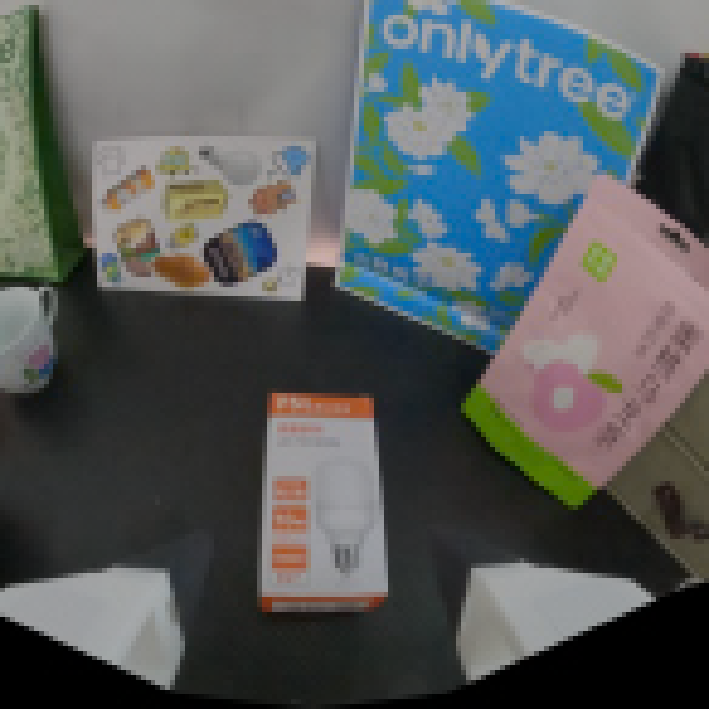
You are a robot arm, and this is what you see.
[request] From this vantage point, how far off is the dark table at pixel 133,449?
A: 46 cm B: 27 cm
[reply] B
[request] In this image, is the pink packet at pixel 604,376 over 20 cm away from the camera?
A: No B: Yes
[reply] B
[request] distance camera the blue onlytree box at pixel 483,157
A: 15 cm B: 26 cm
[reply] B
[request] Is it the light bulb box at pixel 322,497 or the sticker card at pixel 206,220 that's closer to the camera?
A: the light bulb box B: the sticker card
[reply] A
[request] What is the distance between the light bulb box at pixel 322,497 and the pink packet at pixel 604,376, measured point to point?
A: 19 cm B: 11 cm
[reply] A
